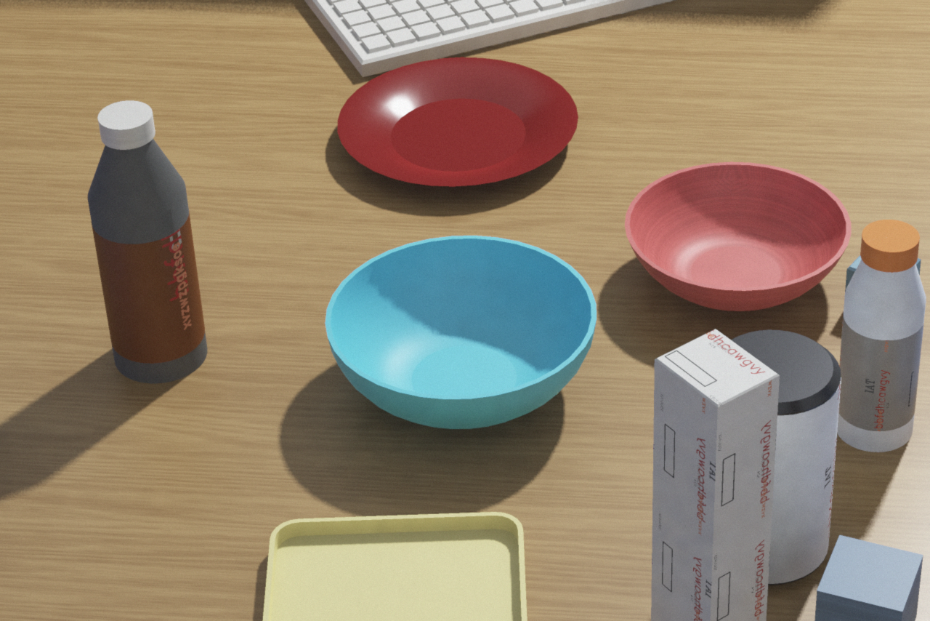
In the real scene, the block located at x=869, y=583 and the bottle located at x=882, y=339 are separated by 0.5 feet, point to point.
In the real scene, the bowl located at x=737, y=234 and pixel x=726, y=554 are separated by 1.3 feet, point to point.
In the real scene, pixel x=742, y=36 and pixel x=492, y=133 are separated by 0.7 feet, point to point.
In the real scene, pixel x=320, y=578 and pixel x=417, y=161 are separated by 1.3 feet, point to point.
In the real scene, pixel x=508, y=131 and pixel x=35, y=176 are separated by 1.0 feet, point to point.
